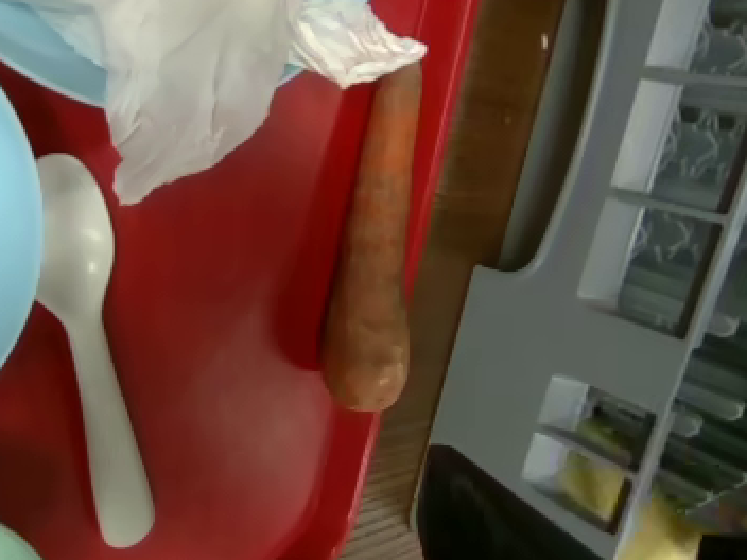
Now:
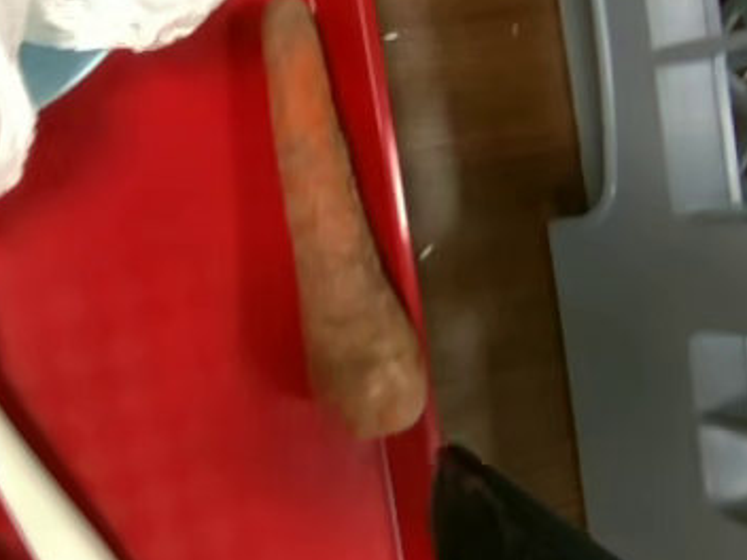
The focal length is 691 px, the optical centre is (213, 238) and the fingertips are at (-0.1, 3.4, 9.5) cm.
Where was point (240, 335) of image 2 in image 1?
[278, 314]
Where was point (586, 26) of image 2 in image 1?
[563, 141]
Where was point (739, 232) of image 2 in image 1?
[614, 322]
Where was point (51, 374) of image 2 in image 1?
[145, 328]
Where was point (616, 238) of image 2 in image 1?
[528, 297]
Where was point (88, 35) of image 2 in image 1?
[304, 53]
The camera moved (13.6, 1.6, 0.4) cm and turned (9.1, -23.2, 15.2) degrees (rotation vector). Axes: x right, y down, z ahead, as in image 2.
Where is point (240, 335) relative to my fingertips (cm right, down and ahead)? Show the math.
In image 1: (278, 314)
Lens distortion: small
Corrected for the turn = (278, 314) rotated by (-9.1, 23.2, -15.2) degrees = (632, 382)
Parallax in x = 632 - 240 = 392 px
Pixels from centre = 632 - 213 = 419 px
Depth = (focal length * move right - pixels from centre * move ahead) / parallax = (691 * 13.6 - 419 * 0.4) / 392 = (9397.6 - 167.6) / 392 = 9230 / 392 = 23.5 cm
Right of the camera = (x - centre x) * depth / focal length = (240 - 213) * 23.5 / 691 = 0.9 cm
Down from the camera = (y - centre y) * depth / focal length = (335 - 238) * 23.5 / 691 = 3.3 cm
Offset = (right, down, depth) - fingertips = (0.9, 3.3, 23.5) - (-0.1, 3.4, 9.5) = (1.0, -0.1, 14.0) cm
If I closed now, would that point be between the fingertips? no
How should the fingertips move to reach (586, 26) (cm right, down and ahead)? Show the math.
In image 1: (563, 141)
Lens distortion: small
Corrected for the turn = (563, 141) rotated by (-9.1, 23.2, -15.2) degrees = (973, 73)
Parallax in x = 973 - 586 = 387 px
Pixels from centre = 973 - 213 = 760 px
Depth = (focal length * move right - pixels from centre * move ahead) / parallax = (691 * 13.6 - 760 * 0.4) / 387 = (9397.6 - 304) / 387 = 9093.6 / 387 = 23.5 cm
Right of the camera = (x - centre x) * depth / focal length = (586 - 213) * 23.5 / 691 = 12.7 cm
Down from the camera = (y - centre y) * depth / focal length = (26 - 238) * 23.5 / 691 = -7.2 cm
Offset = (right, down, depth) - fingertips = (12.7, -7.2, 23.5) - (-0.1, 3.4, 9.5) = (12.8, -10.6, 14.0) cm
If I closed now, would that point be between the fingertips? no
